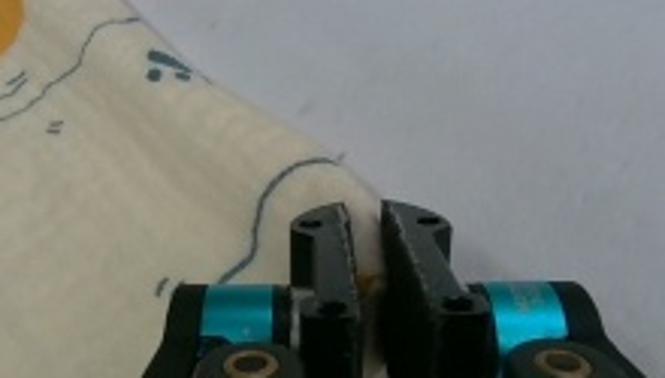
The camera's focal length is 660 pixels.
How far away does the surface at column 74, row 131 sit from the point where this was shot? The surface at column 74, row 131 sits about 5.9 in away.
Who is nearer to the camera, the surface at column 264, row 228 or the surface at column 334, row 273? The nearer one is the surface at column 334, row 273.
What's the depth of the surface at column 92, row 25 in this frame? Depth: 6.4 in.
